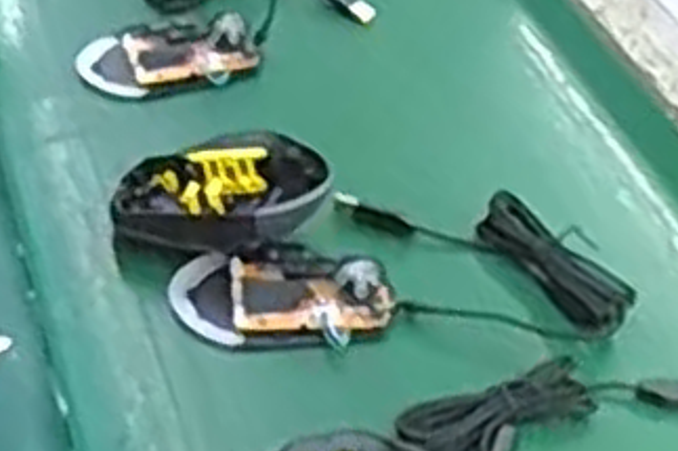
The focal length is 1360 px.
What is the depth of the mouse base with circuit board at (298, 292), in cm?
69.5
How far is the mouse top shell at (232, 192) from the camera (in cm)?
73.5
